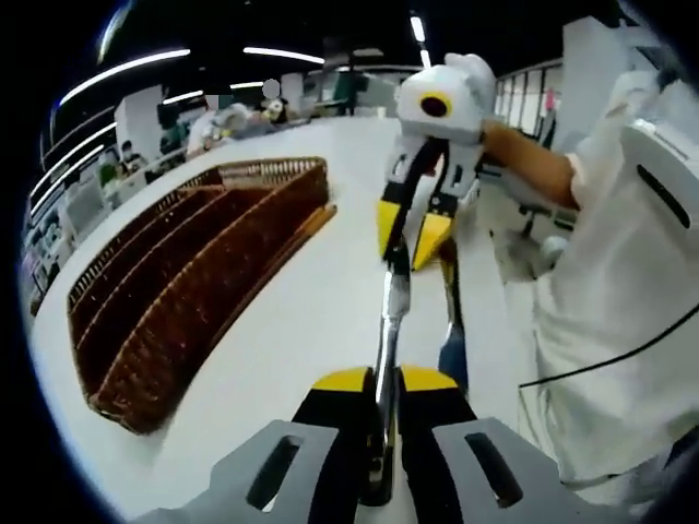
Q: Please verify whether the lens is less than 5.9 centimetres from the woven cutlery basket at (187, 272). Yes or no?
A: no
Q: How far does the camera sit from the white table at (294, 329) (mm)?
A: 145 millimetres
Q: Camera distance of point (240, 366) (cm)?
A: 12.1 centimetres
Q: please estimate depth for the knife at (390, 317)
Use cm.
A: 15.3 centimetres
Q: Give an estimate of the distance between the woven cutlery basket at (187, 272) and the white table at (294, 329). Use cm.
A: 8.3 centimetres
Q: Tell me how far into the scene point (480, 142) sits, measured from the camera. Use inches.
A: 6.9 inches
